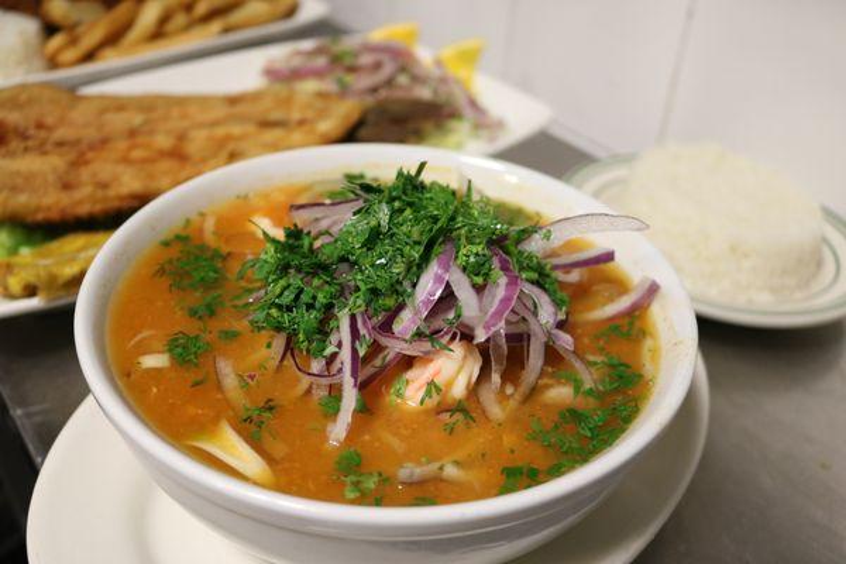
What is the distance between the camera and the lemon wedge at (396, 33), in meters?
About 0.728 m from the camera.

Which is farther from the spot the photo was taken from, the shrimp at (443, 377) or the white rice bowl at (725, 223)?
The farther one is the white rice bowl.

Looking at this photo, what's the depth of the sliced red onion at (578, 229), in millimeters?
It's roughly 418 mm from the lens.

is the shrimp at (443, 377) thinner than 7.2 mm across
No.

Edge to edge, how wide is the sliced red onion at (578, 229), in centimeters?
Something like 0.7 cm.

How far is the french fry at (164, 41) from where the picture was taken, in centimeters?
Maybe 72.2 cm.

